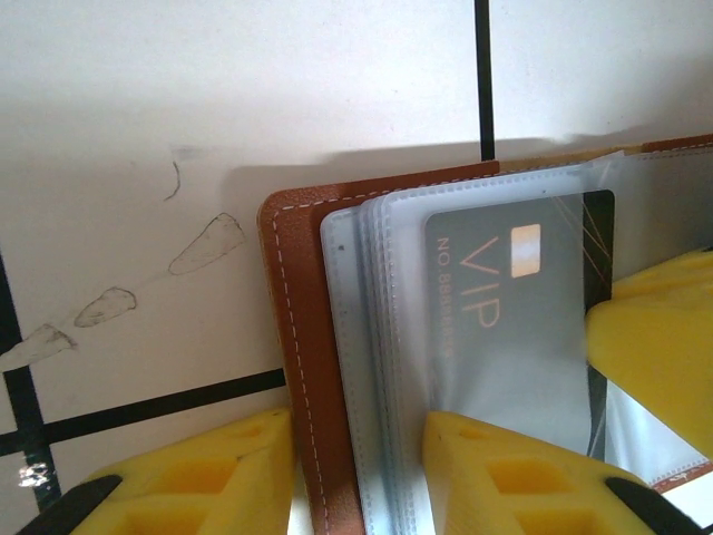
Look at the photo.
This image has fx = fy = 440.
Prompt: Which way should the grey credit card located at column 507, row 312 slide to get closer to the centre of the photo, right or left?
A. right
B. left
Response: B.

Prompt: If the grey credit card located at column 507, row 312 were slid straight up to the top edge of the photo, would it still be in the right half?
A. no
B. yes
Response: B.

